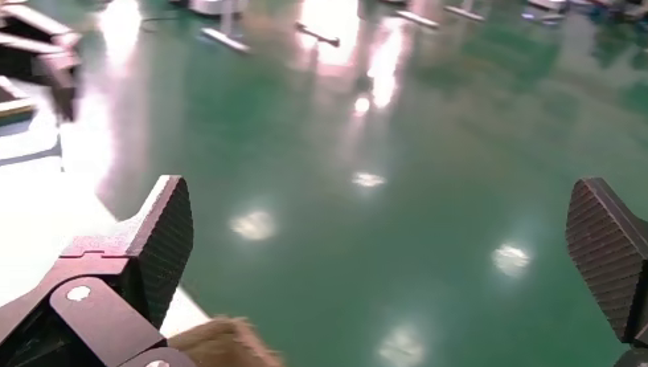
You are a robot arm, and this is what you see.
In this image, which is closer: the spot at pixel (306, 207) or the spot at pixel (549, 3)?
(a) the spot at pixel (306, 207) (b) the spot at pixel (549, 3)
(a) the spot at pixel (306, 207)
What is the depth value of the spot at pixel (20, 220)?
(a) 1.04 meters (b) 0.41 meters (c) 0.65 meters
(a) 1.04 meters
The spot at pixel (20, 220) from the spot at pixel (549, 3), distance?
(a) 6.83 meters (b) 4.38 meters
(a) 6.83 meters
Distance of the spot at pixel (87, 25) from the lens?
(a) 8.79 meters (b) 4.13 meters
(b) 4.13 meters
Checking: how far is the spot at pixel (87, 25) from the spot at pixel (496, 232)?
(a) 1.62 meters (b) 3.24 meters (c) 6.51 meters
(b) 3.24 meters
